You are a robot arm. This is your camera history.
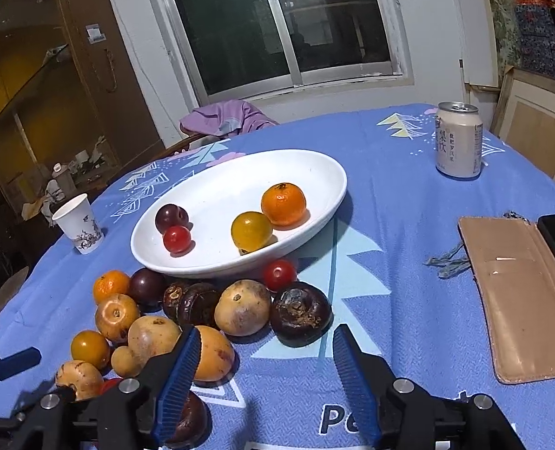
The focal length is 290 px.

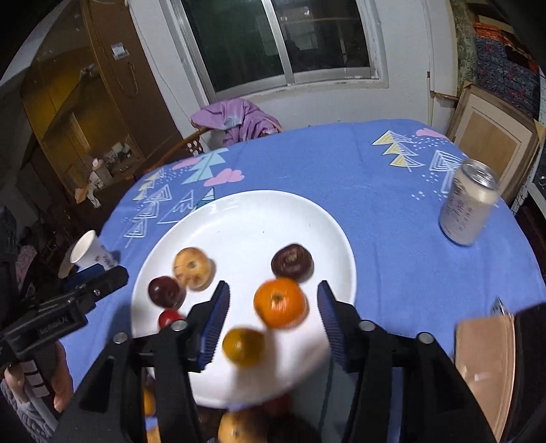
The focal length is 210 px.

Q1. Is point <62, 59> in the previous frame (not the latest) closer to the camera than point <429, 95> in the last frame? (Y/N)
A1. N.

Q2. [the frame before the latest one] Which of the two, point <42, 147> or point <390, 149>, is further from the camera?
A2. Point <42, 147>.

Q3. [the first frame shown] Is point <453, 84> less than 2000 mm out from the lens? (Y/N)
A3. Y.

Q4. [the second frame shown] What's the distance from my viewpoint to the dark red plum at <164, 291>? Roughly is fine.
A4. Roughly 201 mm.

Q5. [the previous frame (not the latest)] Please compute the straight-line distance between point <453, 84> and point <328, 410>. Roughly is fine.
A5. Roughly 1573 mm.

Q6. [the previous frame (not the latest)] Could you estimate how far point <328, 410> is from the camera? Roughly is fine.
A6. Roughly 139 mm.

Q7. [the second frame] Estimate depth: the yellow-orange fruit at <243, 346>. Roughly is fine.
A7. Roughly 144 mm.

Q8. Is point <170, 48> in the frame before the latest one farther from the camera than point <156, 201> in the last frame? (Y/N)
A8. Y.

